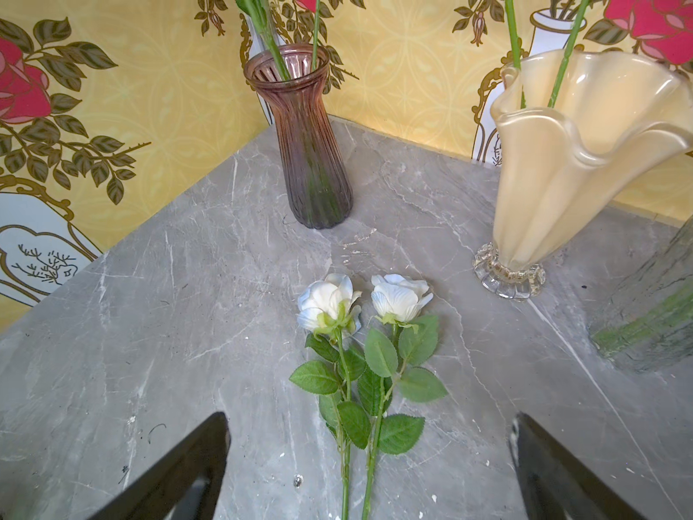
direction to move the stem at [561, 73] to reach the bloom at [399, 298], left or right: left
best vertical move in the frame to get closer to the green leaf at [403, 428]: down
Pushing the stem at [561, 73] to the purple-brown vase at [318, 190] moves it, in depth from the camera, farther
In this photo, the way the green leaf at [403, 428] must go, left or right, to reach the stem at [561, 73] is right.
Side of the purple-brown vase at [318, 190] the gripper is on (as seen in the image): right
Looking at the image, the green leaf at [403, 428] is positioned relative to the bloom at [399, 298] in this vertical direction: down.
